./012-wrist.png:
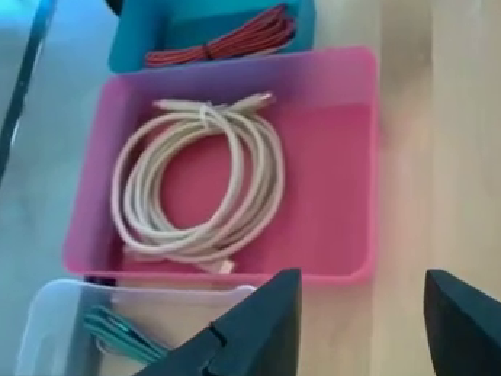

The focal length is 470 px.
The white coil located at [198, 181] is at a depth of 45.8 cm.
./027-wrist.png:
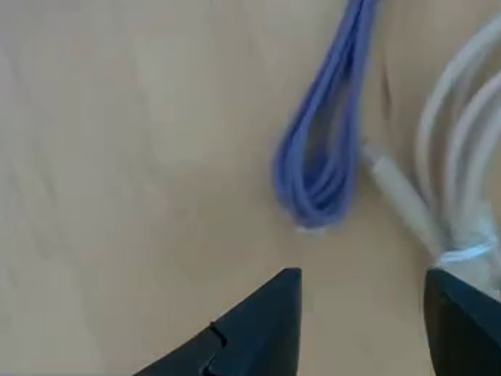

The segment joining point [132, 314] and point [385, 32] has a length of 16.1 cm.
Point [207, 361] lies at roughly 6.4 cm from the camera.
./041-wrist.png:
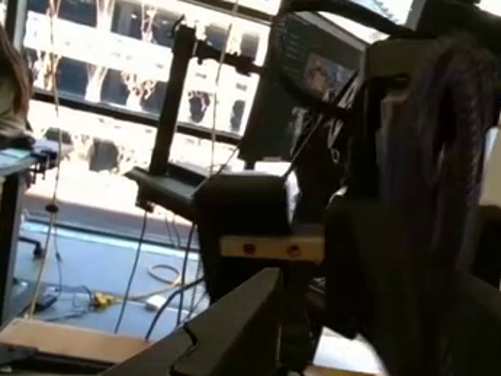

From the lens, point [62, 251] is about 301.0 cm away.
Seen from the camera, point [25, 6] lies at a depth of 321.8 cm.
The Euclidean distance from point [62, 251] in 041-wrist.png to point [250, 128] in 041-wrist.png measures 230.9 cm.
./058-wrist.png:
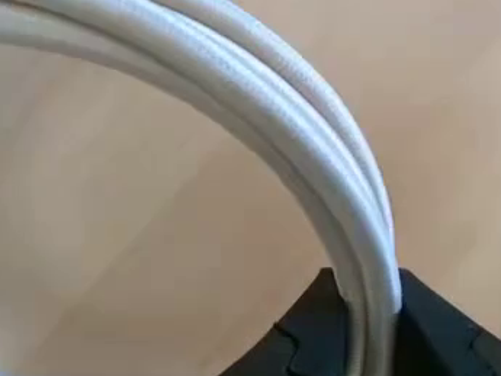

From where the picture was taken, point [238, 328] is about 16.7 cm away.
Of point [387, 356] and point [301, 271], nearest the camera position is point [387, 356].
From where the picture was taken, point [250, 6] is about 14.7 cm away.
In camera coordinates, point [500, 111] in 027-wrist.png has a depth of 18.4 cm.
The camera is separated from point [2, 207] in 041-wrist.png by 204.5 cm.
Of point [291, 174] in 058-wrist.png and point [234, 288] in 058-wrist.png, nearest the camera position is point [291, 174] in 058-wrist.png.
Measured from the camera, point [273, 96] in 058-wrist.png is 7.6 cm away.
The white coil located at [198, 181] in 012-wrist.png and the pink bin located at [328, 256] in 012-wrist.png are 15.0 cm apart.
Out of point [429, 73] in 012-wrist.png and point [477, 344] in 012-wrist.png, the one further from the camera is point [429, 73] in 012-wrist.png.
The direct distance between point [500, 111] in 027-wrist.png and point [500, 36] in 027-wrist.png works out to 3.0 cm.
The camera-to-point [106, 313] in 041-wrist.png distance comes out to 245.7 cm.
